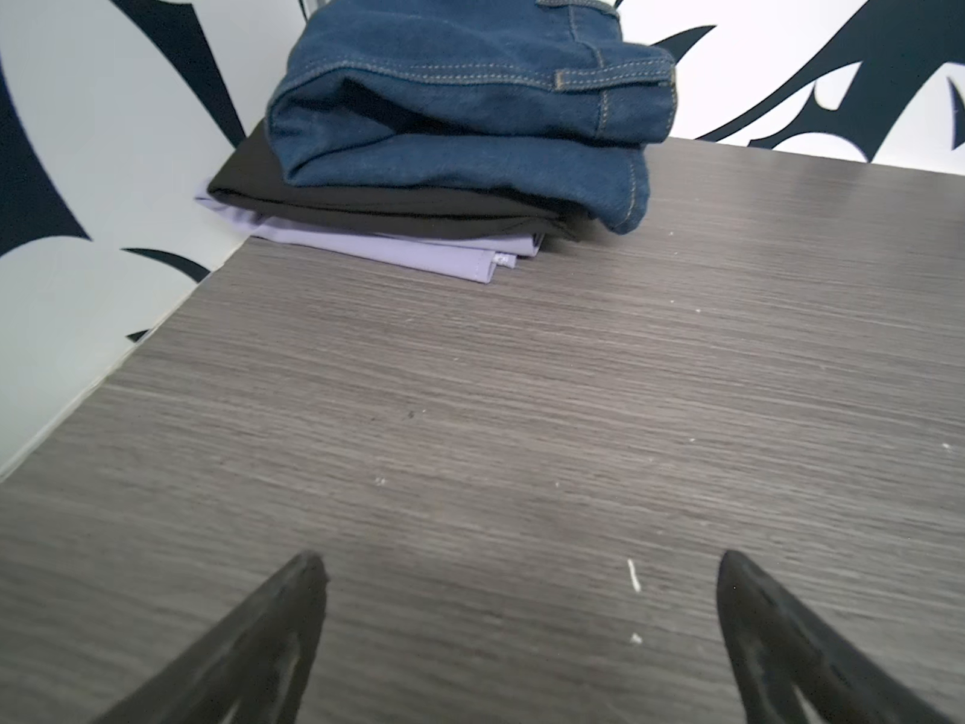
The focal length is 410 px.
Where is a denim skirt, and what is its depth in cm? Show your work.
Pixel: (467, 107)
Edges: (286, 68), (671, 126)
Apparent span = √((671 - 286)² + (126 - 68)²) = 389 px
Real span ≈ 20.7 cm
Depth = focal length · real span / apparent span = 410 · 20.7 / 389 = 21.8 cm
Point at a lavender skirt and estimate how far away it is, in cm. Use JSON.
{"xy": [421, 251], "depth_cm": 24.0}
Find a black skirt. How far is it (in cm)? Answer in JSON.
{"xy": [397, 204], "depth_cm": 21.6}
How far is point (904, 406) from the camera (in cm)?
19.7
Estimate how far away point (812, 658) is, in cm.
6.6
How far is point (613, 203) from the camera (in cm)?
21.7
